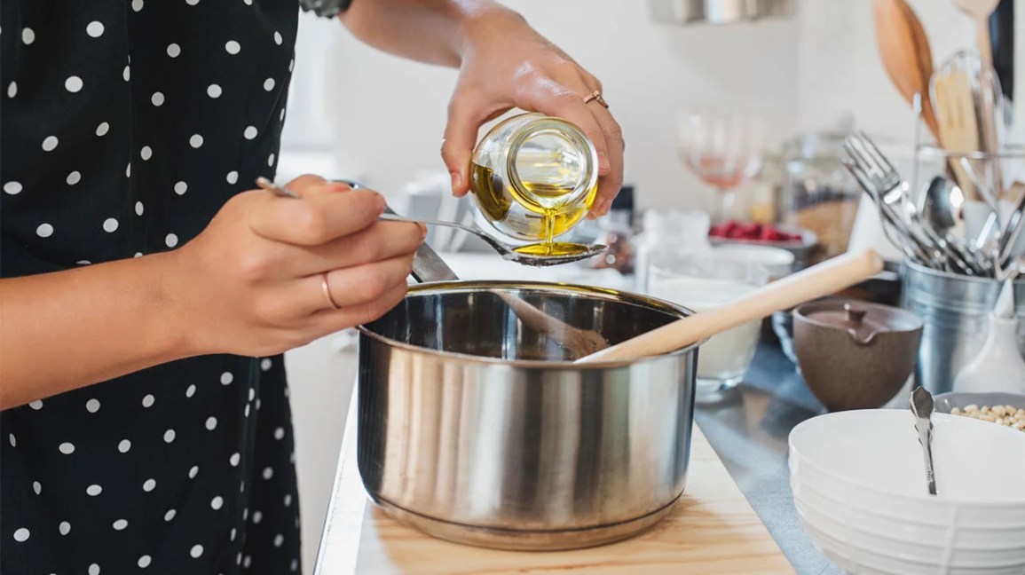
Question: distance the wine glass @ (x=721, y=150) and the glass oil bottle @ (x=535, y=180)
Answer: approx 99.7 cm

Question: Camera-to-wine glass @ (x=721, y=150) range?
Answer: I'd say 186.7 cm.

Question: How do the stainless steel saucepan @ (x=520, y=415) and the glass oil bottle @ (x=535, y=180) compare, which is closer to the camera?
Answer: The stainless steel saucepan is closer.

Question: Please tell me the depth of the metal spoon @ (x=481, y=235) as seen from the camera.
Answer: Depth: 80.5 cm.

